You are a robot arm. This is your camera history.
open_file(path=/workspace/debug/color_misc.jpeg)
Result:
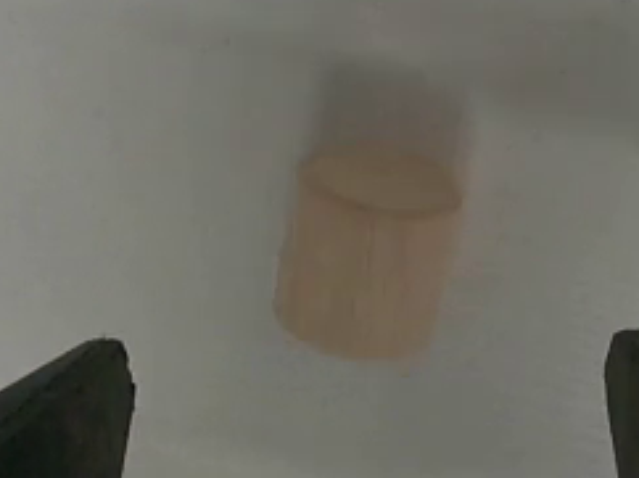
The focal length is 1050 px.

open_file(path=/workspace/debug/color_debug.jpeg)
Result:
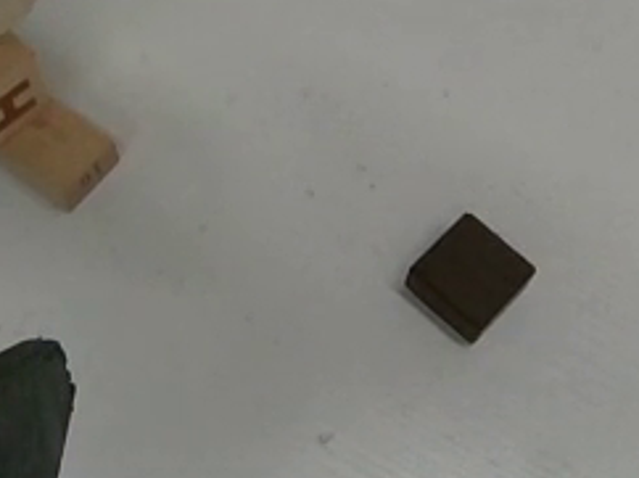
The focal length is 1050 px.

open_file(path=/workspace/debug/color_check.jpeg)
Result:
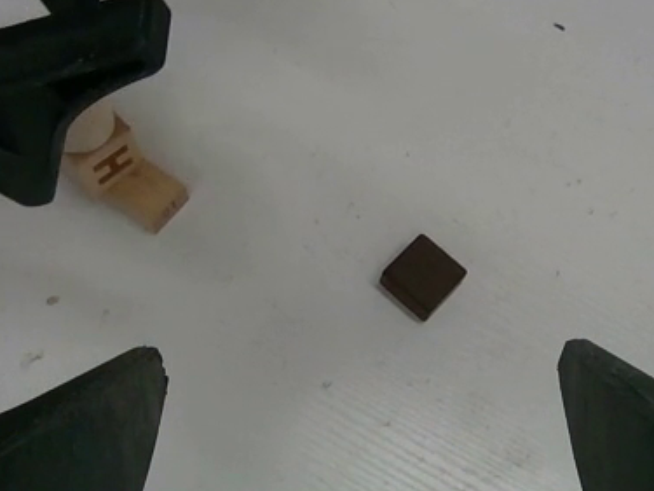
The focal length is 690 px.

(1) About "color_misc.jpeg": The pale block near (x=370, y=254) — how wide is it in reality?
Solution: 3.1 centimeters.
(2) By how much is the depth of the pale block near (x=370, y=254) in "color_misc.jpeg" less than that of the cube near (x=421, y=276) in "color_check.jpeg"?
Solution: 14.1 centimeters.
